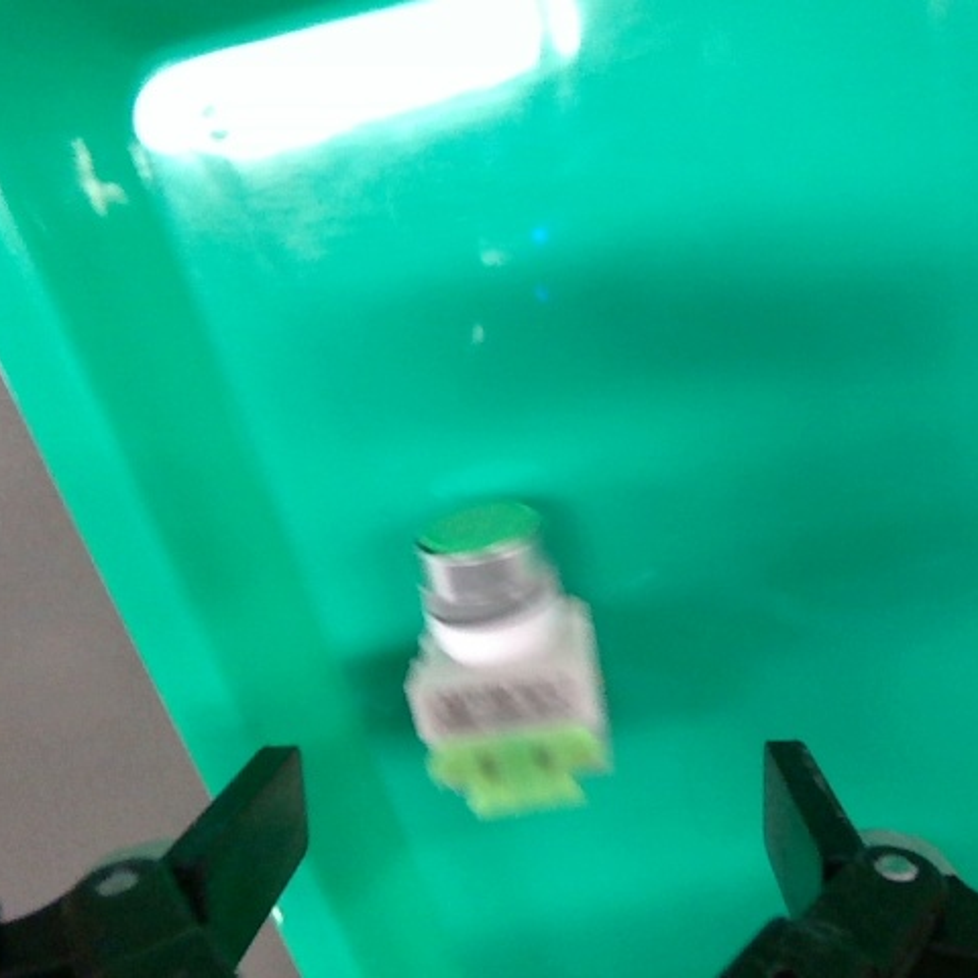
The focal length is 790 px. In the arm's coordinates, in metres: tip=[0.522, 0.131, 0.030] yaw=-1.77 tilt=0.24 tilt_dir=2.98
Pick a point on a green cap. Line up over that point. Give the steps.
Green cap: pixel (479, 530)
Going straight down, the gripper lands at: (538, 778)
Gap right in the picture ≈ -0.011 m
Gap up in the picture ≈ 0.051 m
Picture right, in the arm's axes = (cos(yaw), sin(yaw)) = (cos(-1.77), sin(-1.77)) = (-0.198, -0.980)
Picture up, in the arm's axes = (-sin(yaw), cos(yaw)) = (0.980, -0.198)
Move = gap right × picture right + gap up × picture up = -0.011 × (-0.198, -0.980) + 0.051 × (0.980, -0.198) = (0.052, 0.001) m
Goal = tip + move = (0.522, 0.131) + (0.052, 0.001) = (0.574, 0.132) m
Distance to move = √(0.052² + 0.001²) = 0.052 m
Lined up before the move (within 0.02 m)? 0.052 ≥ 0.02, so no
